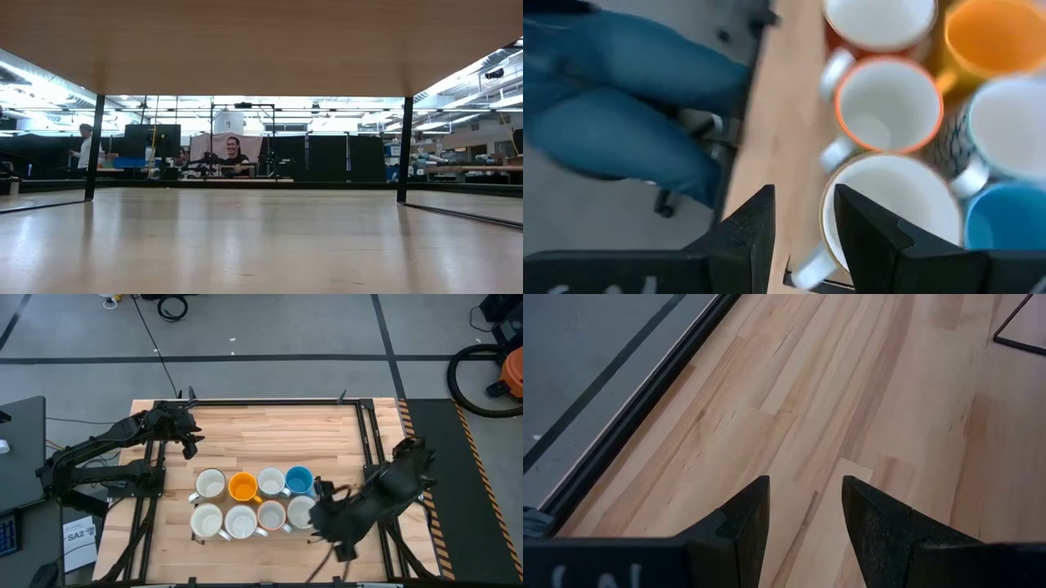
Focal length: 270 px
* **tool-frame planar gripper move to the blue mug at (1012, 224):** 19 centimeters to the right and 8 centimeters down
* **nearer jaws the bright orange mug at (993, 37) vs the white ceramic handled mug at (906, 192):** The white ceramic handled mug
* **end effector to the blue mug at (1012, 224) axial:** 9 centimeters
